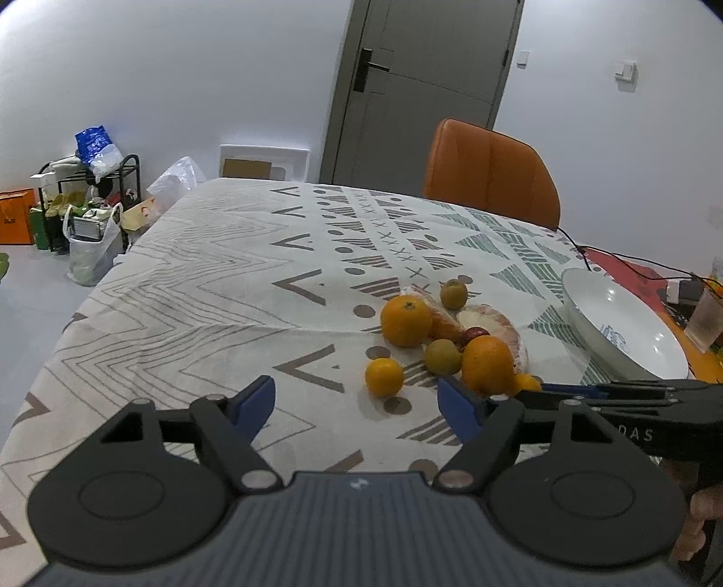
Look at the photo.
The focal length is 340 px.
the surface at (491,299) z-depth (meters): 0.33
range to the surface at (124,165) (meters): 1.35
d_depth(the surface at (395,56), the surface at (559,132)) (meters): 0.20
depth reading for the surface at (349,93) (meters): 1.44
